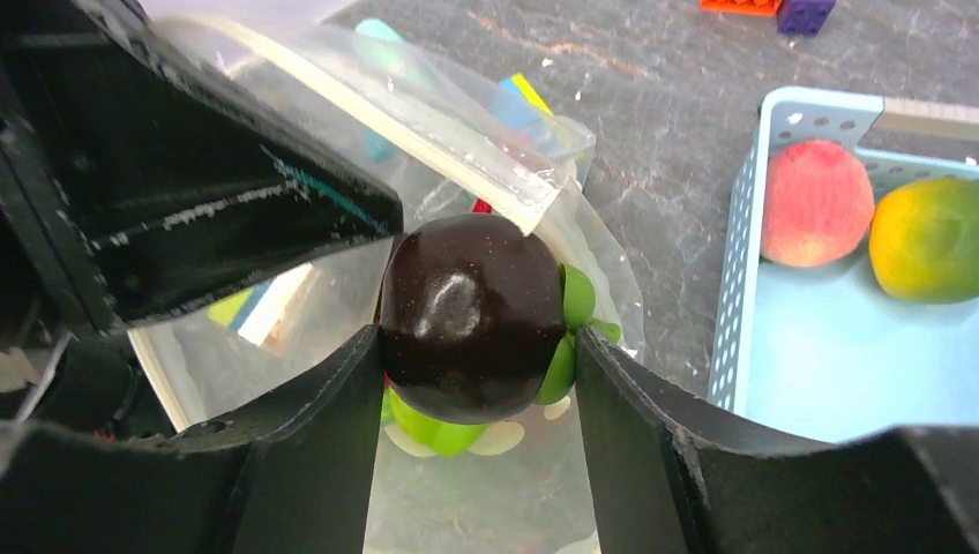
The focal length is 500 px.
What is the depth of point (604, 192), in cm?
37.7
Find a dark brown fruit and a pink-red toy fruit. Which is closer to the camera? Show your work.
Dark brown fruit: pixel (470, 293), depth ≈ 12.9 cm
Pink-red toy fruit: pixel (817, 216), depth ≈ 28.6 cm
Compare the depths: 12.9 < 28.6
Answer: dark brown fruit
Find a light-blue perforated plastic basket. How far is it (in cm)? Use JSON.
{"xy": [841, 362], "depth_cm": 30.8}
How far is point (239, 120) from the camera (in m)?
0.12
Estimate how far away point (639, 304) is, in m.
0.33
